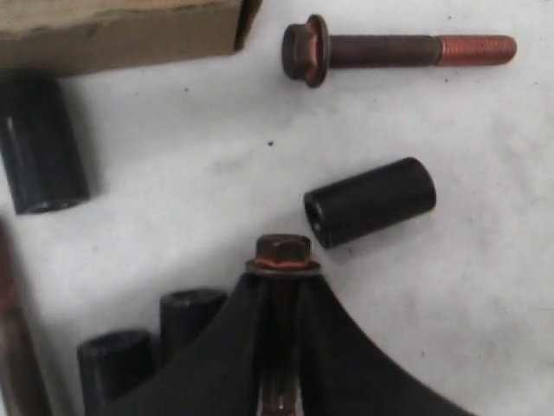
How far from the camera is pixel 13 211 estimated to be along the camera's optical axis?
121mm

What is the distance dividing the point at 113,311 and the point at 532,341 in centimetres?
13.1

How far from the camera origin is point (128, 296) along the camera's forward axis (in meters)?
0.123

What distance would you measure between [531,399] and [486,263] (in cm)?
4.6

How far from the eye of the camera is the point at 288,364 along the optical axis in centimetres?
10.9

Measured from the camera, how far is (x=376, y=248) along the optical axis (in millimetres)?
134

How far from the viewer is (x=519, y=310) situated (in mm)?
140

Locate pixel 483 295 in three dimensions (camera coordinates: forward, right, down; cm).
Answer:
(13.8, 6.6, 3.4)

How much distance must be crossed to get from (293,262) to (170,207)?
0.134 ft

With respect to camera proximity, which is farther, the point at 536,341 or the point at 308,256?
the point at 536,341

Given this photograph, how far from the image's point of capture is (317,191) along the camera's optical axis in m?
0.121

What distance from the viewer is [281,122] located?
0.435 feet

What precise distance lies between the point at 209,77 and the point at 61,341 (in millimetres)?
86

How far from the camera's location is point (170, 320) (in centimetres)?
11.2

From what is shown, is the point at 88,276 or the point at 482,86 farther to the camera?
the point at 482,86

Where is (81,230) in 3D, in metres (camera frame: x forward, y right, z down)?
(0.123, -0.056, 0.012)

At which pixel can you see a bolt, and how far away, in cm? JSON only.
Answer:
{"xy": [282, 253], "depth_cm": 11.1}
